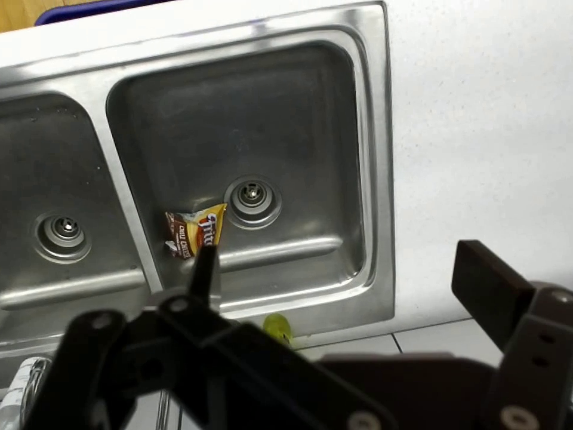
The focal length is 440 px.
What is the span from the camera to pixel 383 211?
674mm

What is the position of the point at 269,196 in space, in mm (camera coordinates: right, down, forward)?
(-32, -34, 804)

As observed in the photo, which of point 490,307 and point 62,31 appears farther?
point 62,31

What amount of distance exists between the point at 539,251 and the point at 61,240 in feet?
2.81

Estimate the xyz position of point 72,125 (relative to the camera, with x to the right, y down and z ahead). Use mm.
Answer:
(-335, -141, 662)

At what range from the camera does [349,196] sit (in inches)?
29.38

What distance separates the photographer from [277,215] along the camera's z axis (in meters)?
0.82

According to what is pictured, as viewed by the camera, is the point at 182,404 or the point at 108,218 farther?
the point at 108,218

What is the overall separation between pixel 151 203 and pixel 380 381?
701mm

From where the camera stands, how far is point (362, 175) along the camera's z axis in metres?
0.66

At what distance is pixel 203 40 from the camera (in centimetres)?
56.1

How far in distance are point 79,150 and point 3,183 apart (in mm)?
150

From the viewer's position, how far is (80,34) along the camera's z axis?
0.54 meters

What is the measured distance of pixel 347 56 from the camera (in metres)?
0.61

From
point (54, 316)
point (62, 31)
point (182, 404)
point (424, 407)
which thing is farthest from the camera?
point (54, 316)

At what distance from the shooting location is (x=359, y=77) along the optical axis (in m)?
0.62

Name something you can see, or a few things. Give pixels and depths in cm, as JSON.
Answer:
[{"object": "double steel sink", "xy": [379, 179], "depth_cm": 66.0}]

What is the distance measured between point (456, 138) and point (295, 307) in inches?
14.81
